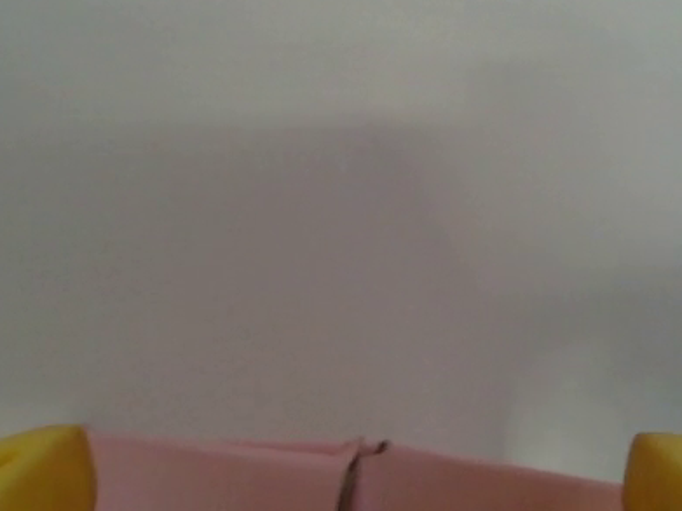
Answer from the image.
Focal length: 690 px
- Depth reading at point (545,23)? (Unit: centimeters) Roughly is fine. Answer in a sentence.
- The scene depth at point (545,23) is 29 cm.
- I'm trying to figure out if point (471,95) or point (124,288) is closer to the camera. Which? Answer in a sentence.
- Checking point (471,95) against point (124,288), the one with less depth is point (124,288).
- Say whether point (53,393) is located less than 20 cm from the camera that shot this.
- Yep.
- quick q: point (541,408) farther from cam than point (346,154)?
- Yep.
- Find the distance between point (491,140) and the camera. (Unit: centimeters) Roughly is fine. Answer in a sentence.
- The range from the camera to point (491,140) is 26 cm.
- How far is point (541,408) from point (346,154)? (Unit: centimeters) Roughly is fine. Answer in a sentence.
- The segment joining point (541,408) and point (346,154) has a length of 12 cm.
